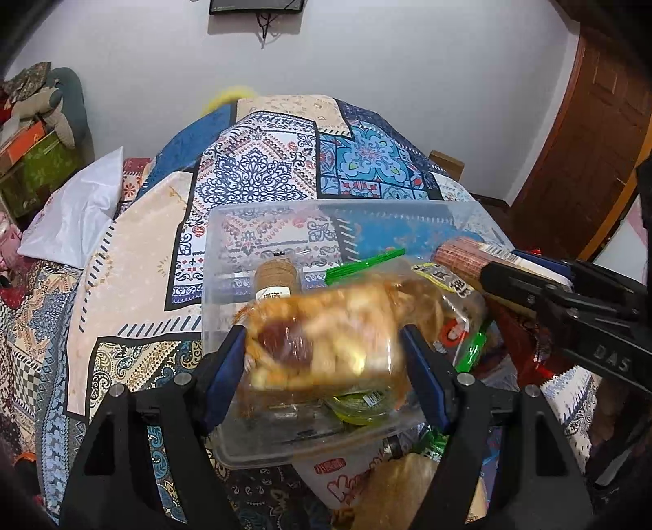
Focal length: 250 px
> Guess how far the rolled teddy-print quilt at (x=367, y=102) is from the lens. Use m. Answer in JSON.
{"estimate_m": null}
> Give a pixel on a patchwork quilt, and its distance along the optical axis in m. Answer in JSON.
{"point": [265, 171], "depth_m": 0.318}
